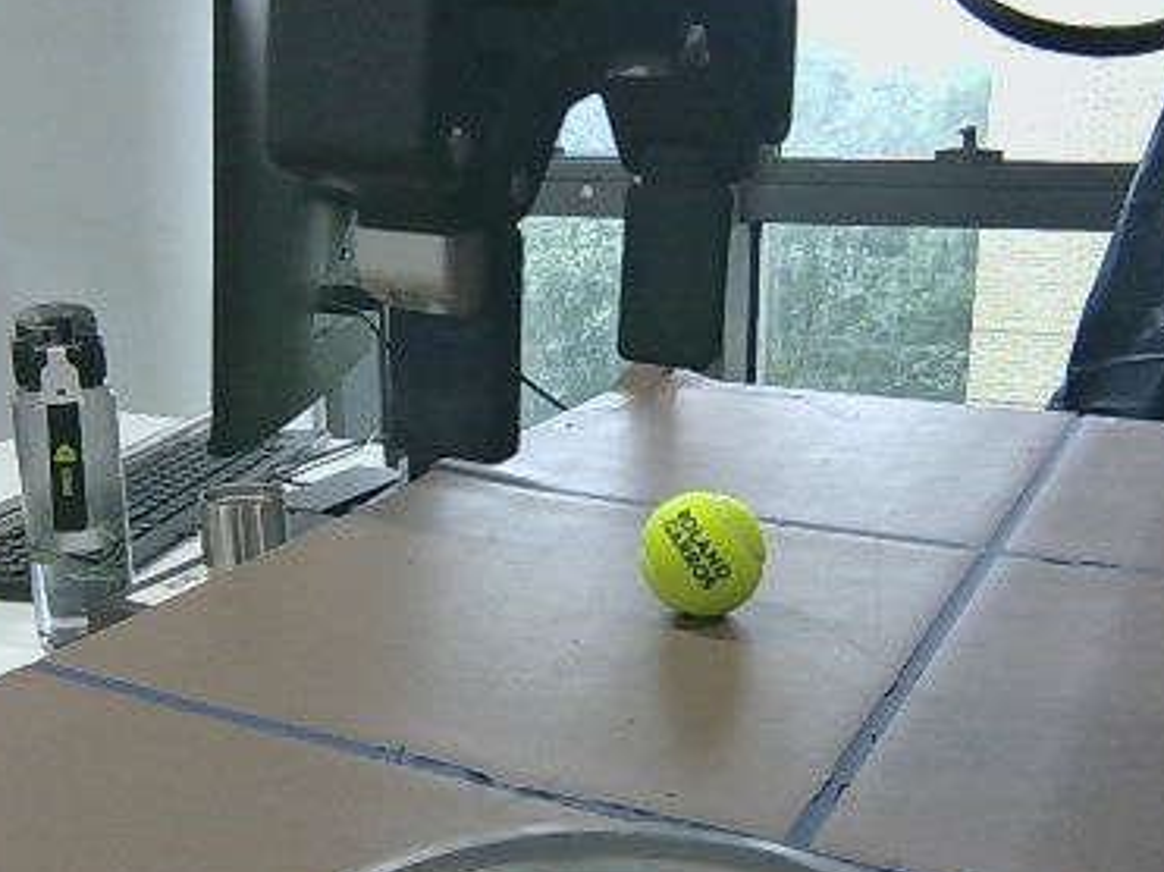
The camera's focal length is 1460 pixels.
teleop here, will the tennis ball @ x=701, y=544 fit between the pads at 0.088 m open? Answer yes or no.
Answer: yes
